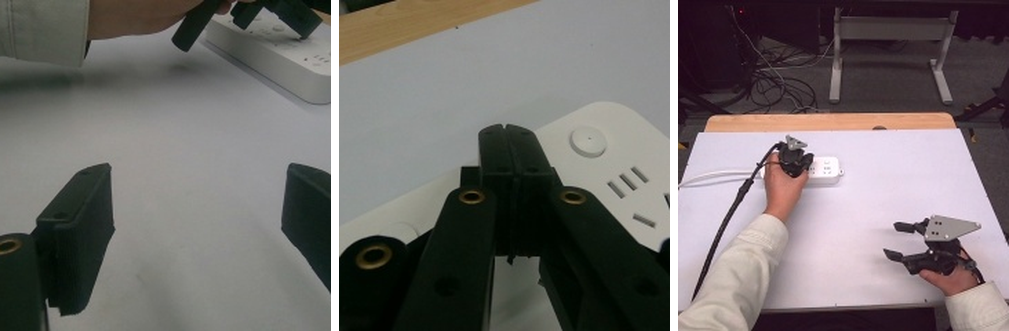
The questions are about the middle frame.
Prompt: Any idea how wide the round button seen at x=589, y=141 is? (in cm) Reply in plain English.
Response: Width-wise, the round button seen at x=589, y=141 comes in at 1.5 centimeters.

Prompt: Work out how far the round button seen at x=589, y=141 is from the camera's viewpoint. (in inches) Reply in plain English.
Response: In this image, the depth of the round button seen at x=589, y=141 is roughly 4.9 inches.

